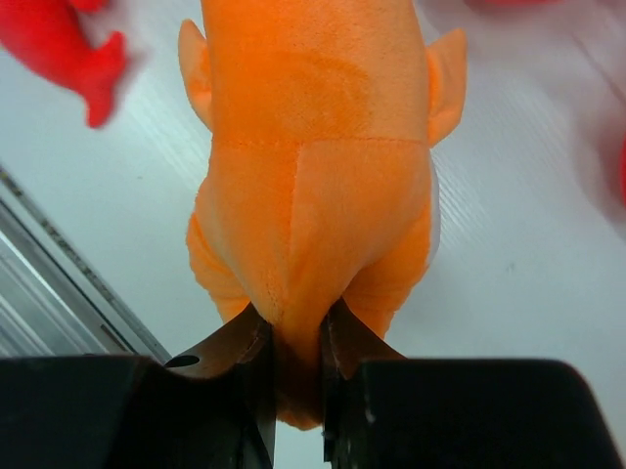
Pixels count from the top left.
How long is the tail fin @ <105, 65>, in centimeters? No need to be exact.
6 centimeters
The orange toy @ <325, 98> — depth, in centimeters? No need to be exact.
10 centimeters
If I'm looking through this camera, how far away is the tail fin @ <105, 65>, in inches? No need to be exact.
10 inches
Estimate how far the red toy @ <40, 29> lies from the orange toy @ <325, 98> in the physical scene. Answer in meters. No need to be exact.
0.24 meters
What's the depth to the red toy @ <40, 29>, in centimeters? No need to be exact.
24 centimeters
